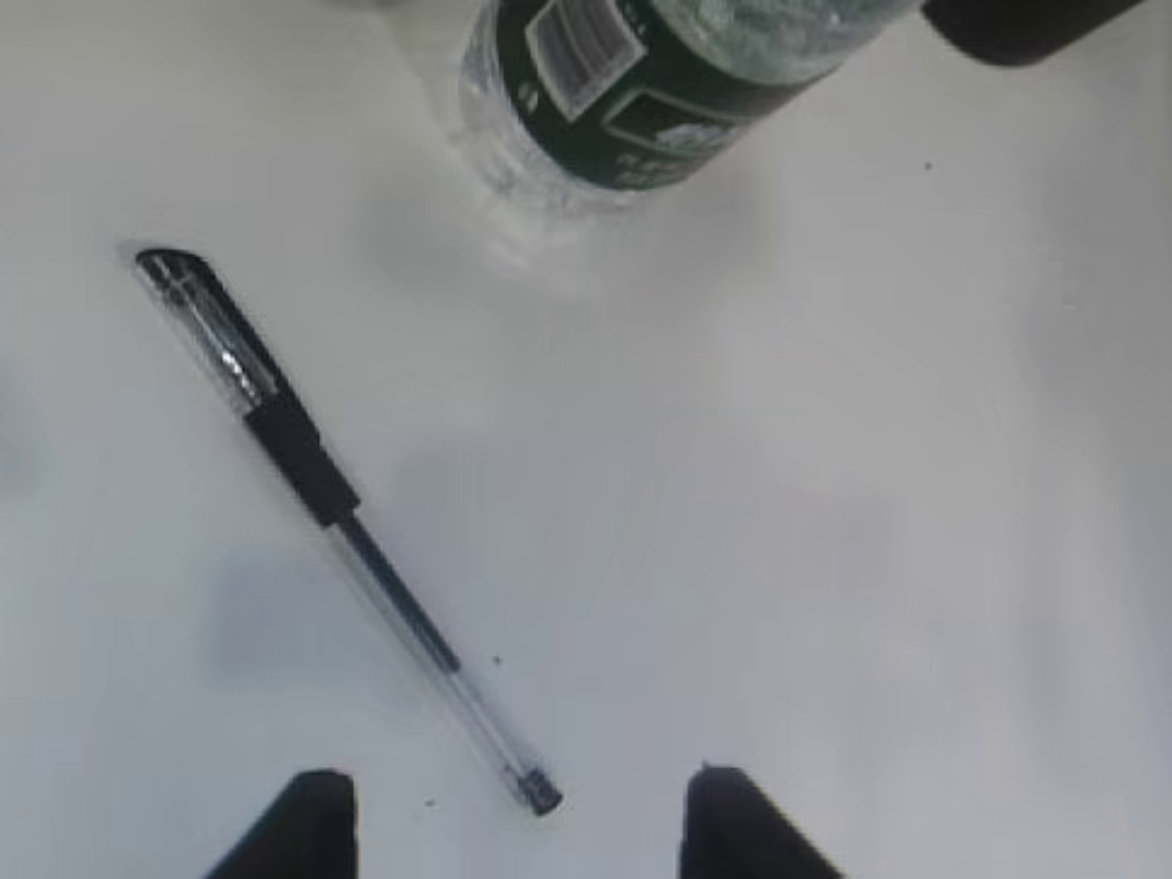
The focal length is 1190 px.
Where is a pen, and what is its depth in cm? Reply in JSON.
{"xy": [253, 386], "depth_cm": 25.5}
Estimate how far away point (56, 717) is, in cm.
23.7
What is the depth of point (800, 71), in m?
0.220
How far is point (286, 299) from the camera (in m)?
0.265
